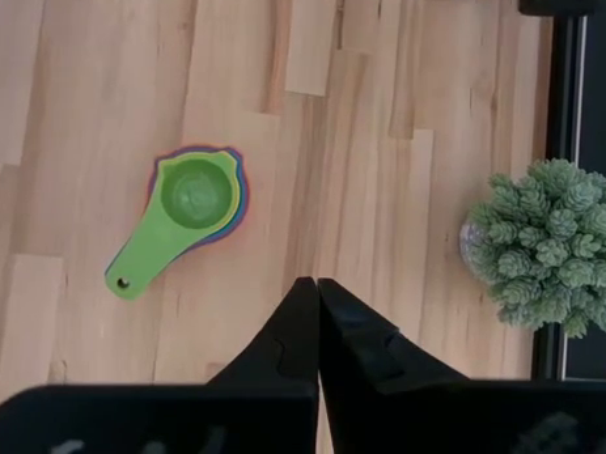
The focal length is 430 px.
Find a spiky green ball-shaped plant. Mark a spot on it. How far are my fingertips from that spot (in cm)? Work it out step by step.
Where the fingertips would meet: pixel (318, 293), depth: about 10.9 cm
Spiky green ball-shaped plant: pixel (567, 263), depth: about 31.6 cm
Ahead = object depth - fingertip depth = 31.6 - 10.9 = 20.7 cm
Right of the fingertips: about 20.7 cm
Down from the fingertips: about 1.3 cm
Total distance = sqrt(ahead^2 + right^2 + down^2) = sqrt(20.7^2 + 20.7^2 + 1.3^2) = 29.3 cm
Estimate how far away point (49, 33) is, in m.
0.39
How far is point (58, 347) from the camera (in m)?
0.38
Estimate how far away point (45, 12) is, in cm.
38.9
